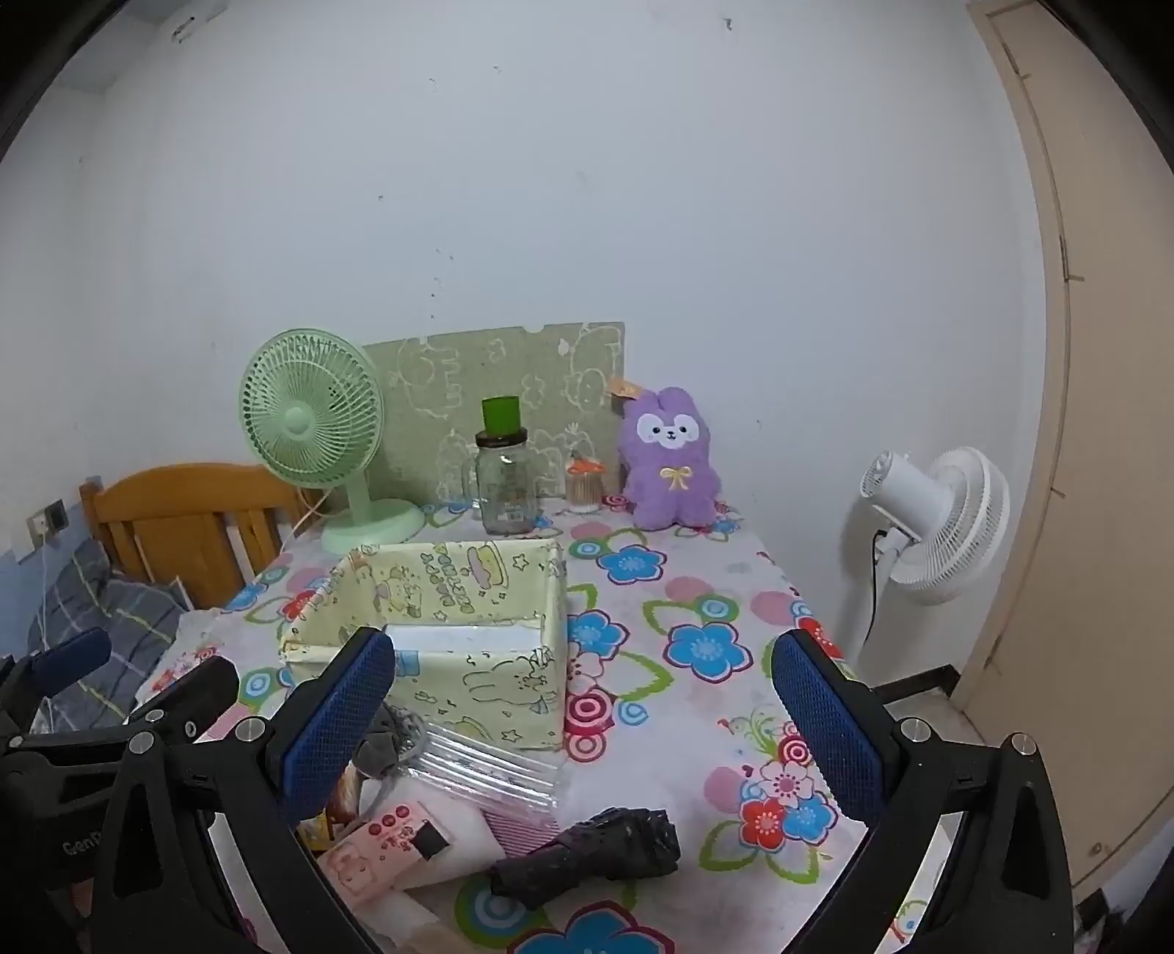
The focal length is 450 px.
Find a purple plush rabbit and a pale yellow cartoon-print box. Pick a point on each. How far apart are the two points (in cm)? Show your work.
Purple plush rabbit: pixel (672, 463), depth: about 61.2 cm
Pale yellow cartoon-print box: pixel (434, 676), depth: about 25.5 cm
Gap across the image: about 26.8 cm
Depth gap = 61.2 - 25.5 = 35.7 cm
Straight-line distance = sqrt(gap across the image^2 + depth gap^2) = sqrt(26.8^2 + 35.7^2) = 44.6 cm
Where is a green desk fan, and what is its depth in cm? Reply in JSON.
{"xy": [316, 434], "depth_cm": 48.1}
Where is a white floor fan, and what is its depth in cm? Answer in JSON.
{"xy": [932, 529], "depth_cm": 58.1}
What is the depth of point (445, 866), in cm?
18.2
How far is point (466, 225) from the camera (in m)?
0.593
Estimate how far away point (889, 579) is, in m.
0.658
